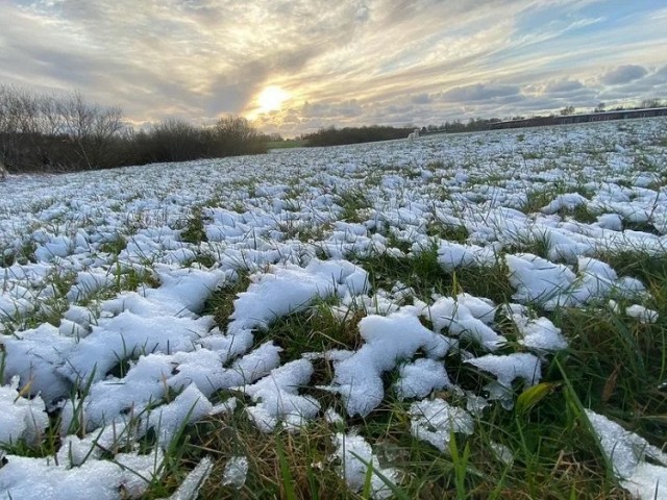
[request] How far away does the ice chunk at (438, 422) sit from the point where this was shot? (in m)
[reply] 0.510
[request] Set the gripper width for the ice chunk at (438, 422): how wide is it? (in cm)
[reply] 7.0
